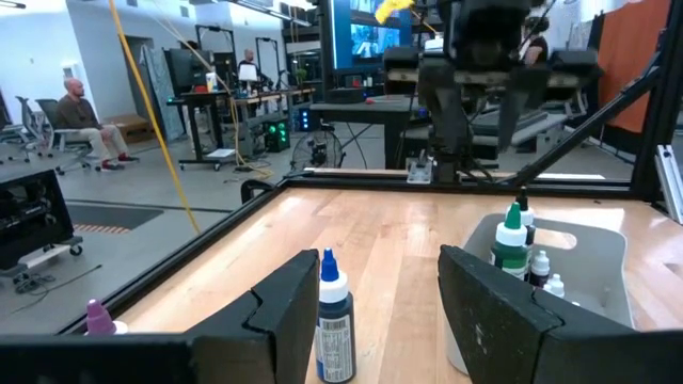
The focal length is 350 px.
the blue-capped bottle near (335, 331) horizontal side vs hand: Left.
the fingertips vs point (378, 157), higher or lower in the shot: Lower.
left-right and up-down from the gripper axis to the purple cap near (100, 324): 171 millimetres left, then 101 millimetres down.
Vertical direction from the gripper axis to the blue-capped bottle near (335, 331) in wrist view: Down.
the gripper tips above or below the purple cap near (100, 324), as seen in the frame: Above.
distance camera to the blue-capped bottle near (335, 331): 279 millimetres.
